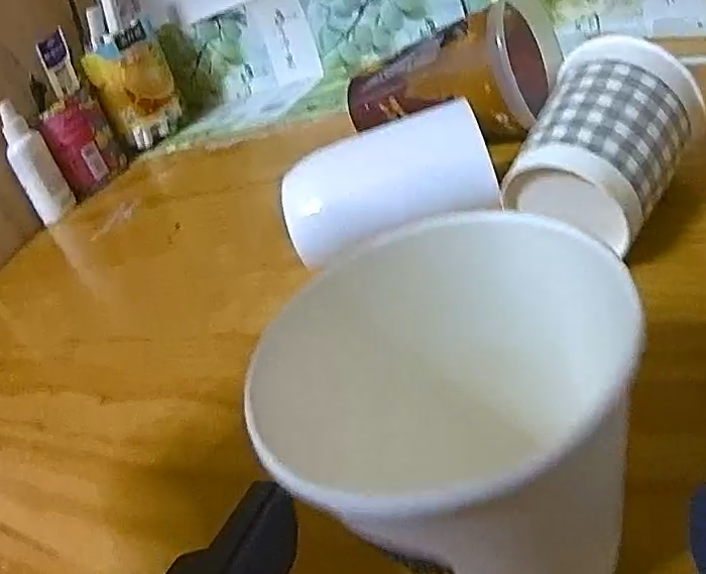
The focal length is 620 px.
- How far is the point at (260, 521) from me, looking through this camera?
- 0.102 m
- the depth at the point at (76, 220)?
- 0.554 m
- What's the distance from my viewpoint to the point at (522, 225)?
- 0.121 m
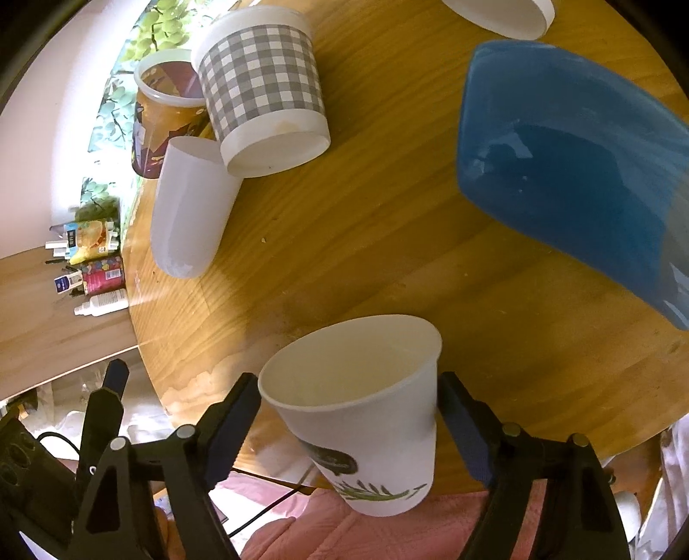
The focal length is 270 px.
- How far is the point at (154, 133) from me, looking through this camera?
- 0.132 m
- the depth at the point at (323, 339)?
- 0.130 m
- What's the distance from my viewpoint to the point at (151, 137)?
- 0.134 m
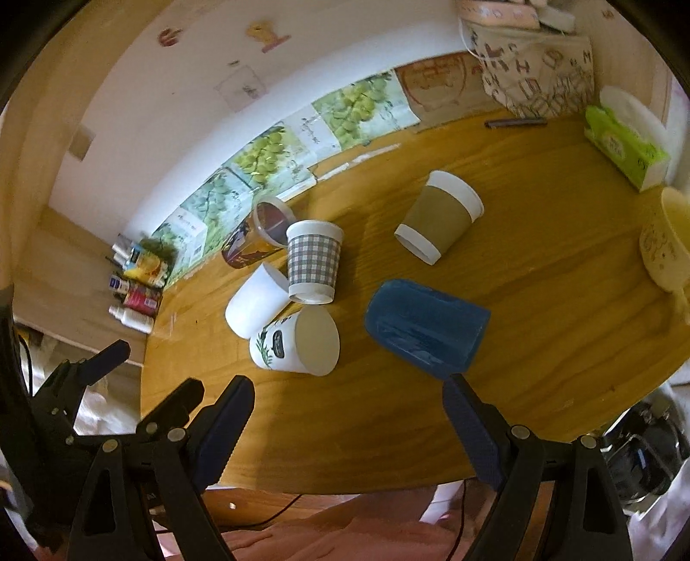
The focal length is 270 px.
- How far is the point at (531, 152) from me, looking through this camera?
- 0.263 m
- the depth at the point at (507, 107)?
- 0.298 m
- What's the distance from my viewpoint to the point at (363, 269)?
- 0.318 m
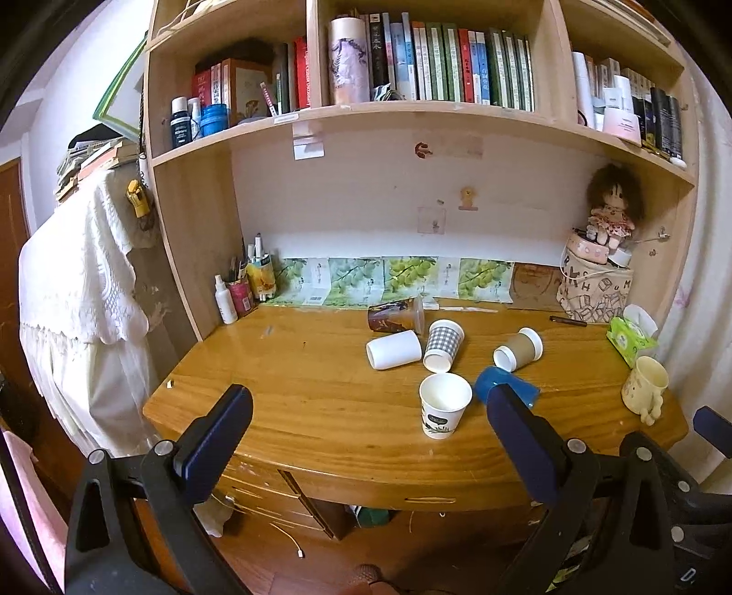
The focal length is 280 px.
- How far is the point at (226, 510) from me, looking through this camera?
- 0.727 m
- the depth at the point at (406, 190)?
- 0.652 m
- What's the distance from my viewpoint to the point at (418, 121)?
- 0.556 m
